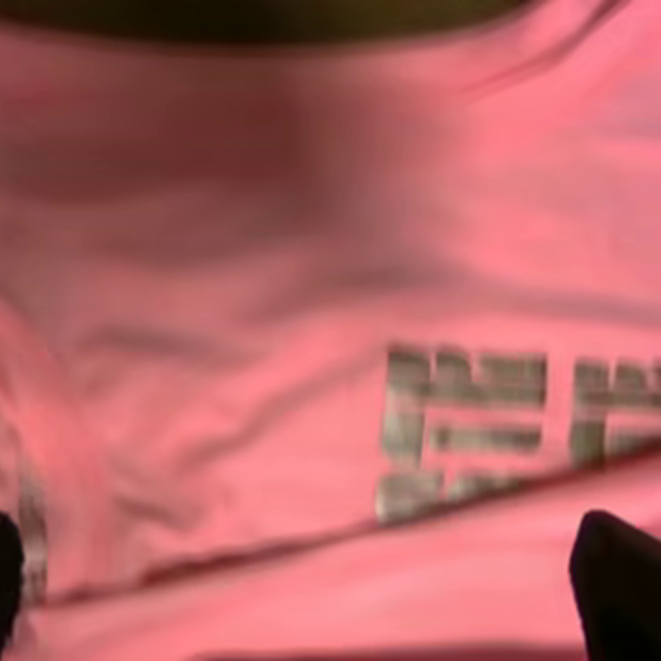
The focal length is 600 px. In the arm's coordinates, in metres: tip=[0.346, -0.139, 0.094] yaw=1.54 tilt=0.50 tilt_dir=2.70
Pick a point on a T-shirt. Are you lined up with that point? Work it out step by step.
T-shirt: at (276, 294)
Spot straight below the gripper: (215, 433)
Error right in the image ≈ 0.020 m
Error up in the image ≈ 0.046 m
Image right, in the arm's axes = (cos(yaw), sin(yaw)) = (cos(1.54), sin(1.54)) = (0.031, 1.000)
Image up, in the arm's axes = (-sin(yaw), cos(yaw)) = (-1.000, 0.031)
Move = error right × image right + error up × image up = 0.020 × (0.031, 1.000) + 0.046 × (-1.000, 0.031) = (-0.045, 0.021) m
Goal = tip + move = (0.346, -0.139) + (-0.045, 0.021) = (0.301, -0.118) m
Length of the move = √((-0.045)² + 0.021²) = 0.050 m
Lined up (within 0.02 m)? 0.050 ≥ 0.02, so no
